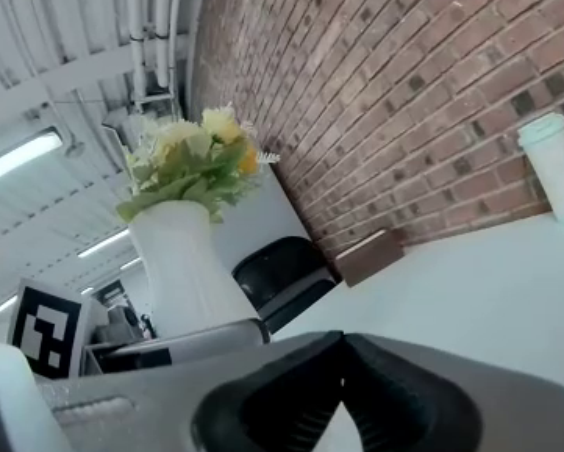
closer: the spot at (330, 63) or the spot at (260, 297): spot at (330, 63)
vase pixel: (178, 268)
